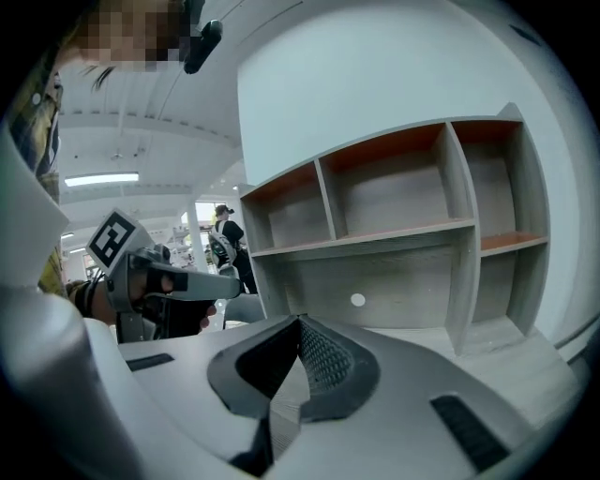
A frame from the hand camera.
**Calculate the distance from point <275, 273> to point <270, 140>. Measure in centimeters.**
57.0 cm

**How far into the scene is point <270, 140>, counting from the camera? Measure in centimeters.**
52.4 cm

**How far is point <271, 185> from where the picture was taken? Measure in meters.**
0.430 m

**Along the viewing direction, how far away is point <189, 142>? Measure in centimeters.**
153.6 cm

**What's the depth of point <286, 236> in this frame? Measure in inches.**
22.0 in

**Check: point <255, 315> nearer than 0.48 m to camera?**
no

